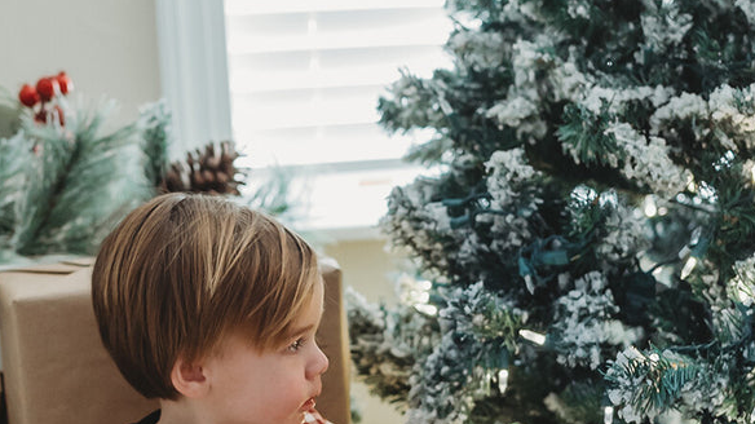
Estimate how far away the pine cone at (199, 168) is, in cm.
142.3
